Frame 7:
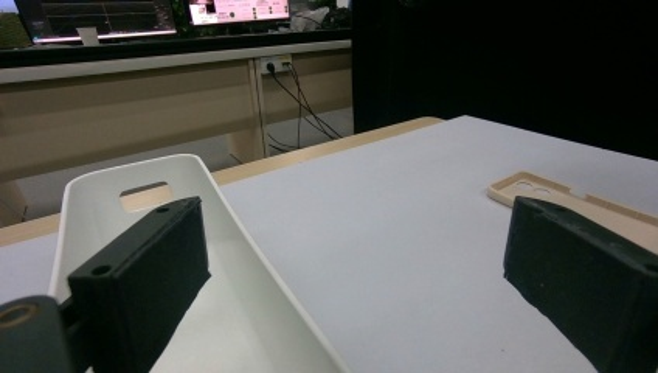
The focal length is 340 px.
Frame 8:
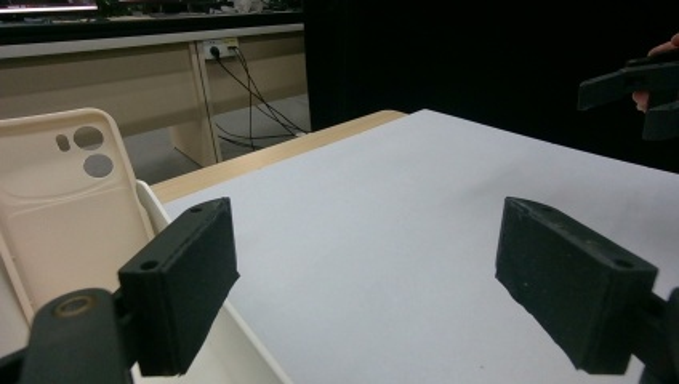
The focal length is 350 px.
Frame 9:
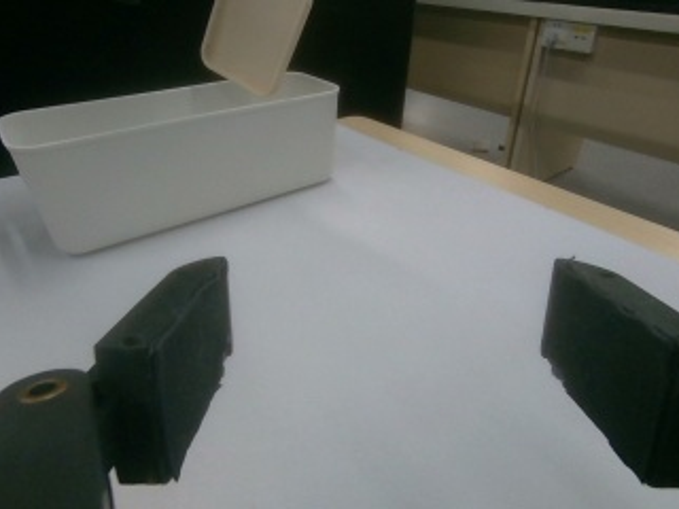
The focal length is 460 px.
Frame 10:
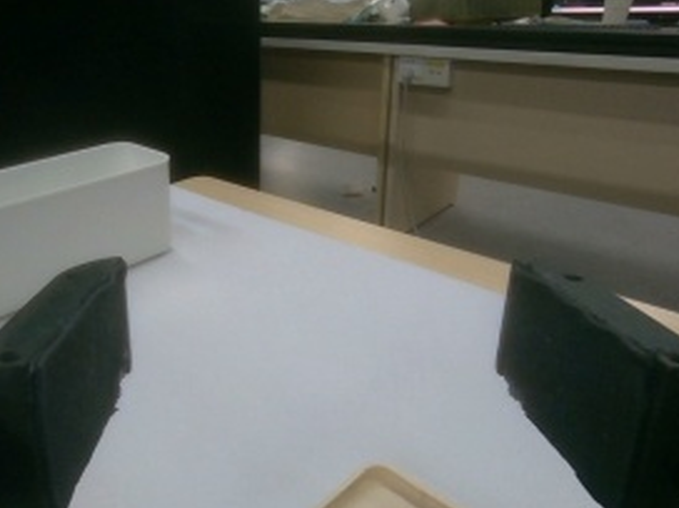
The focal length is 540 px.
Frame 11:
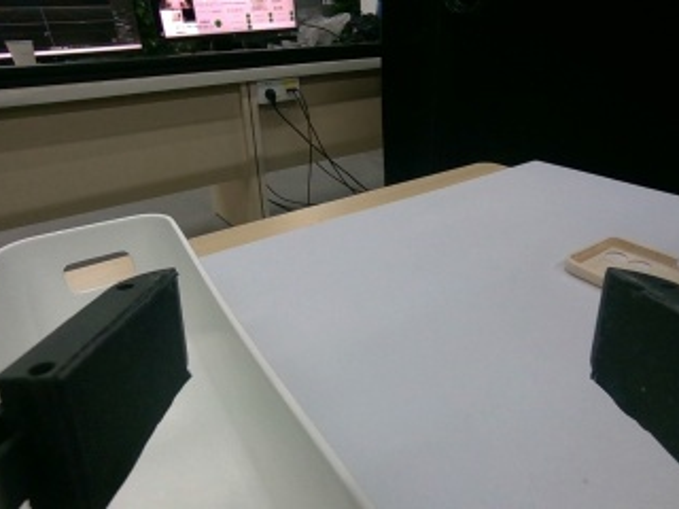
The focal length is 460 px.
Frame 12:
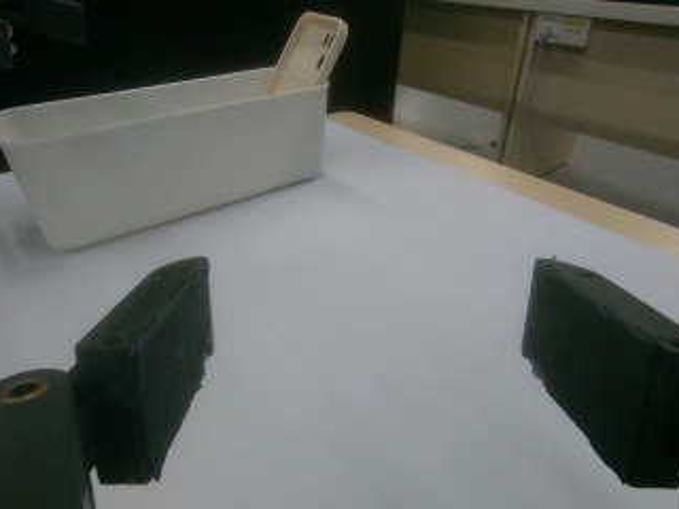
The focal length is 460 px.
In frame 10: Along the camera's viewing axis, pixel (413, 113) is 183.6 cm out.
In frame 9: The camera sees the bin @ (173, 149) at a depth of 36.2 cm.
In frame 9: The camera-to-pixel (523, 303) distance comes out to 31.8 cm.
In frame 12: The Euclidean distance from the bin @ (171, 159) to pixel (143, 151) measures 2.3 cm.
